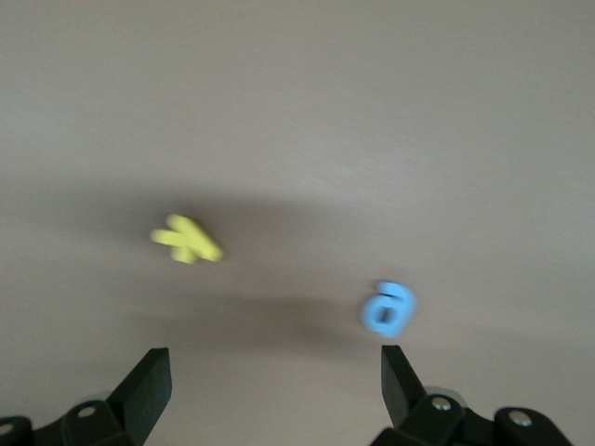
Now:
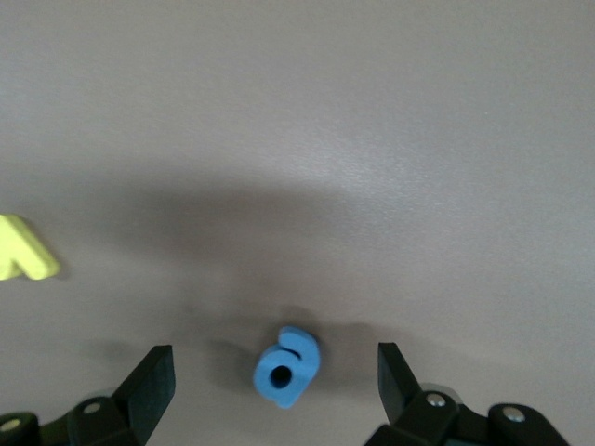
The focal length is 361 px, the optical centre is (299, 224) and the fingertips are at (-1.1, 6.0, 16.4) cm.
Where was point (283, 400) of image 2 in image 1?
[388, 331]
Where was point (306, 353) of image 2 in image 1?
[404, 297]
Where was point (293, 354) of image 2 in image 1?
[393, 298]
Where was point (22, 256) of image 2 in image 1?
[201, 246]
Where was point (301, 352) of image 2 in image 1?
[400, 296]
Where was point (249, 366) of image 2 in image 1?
[359, 310]
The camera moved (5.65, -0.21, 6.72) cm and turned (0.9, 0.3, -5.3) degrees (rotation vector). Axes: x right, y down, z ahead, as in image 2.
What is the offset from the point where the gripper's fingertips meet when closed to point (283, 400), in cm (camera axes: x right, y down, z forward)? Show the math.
In image 1: (388, 331)
Lens distortion: small
Corrected for the turn = (388, 331) rotated by (-0.9, -0.3, 5.3) degrees = (376, 345)
Shift in x = 376 - 283 = 93 px
Pixels from centre = 376 - 299 = 77 px
Depth = (focal length · move right - pixels from centre · move ahead) / shift = (361 · 5.65 - 77 · 6.72) / 93 = (2039.65 - 517.44) / 93 = 1522.21 / 93 = 16.4 cm
Right of the camera = (x - centre x) · depth / focal length = (283 - 299) · 16.4 / 361 = -0.7 cm
Down from the camera = (y - centre y) · depth / focal length = (400 - 224) · 16.4 / 361 = 8.0 cm
Offset = (right, down, depth) - fingertips = (-0.7, 8.0, 16.4) - (-1.1, 6.0, 16.4) = (0.4, 2.0, 0.0) cm
Between the fingers? no
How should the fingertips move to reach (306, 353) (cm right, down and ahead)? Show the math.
In image 1: (404, 297)
Lens distortion: small
Corrected for the turn = (404, 297) rotated by (-0.9, -0.3, 5.3) degrees = (395, 312)
Shift in x = 395 - 306 = 89 px
Pixels from centre = 395 - 299 = 96 px
Depth = (focal length · move right - pixels from centre · move ahead) / shift = (361 · 5.65 - 96 · 6.72) / 89 = (2039.65 - 645.12) / 89 = 1394.53 / 89 = 15.7 cm
Right of the camera = (x - centre x) · depth / focal length = (306 - 299) · 15.7 / 361 = 0.3 cm
Down from the camera = (y - centre y) · depth / focal length = (353 - 224) · 15.7 / 361 = 5.6 cm
Offset = (right, down, depth) - fingertips = (0.3, 5.6, 15.7) - (-1.1, 6.0, 16.4) = (1.4, -0.4, -0.7) cm
Between the fingers? yes
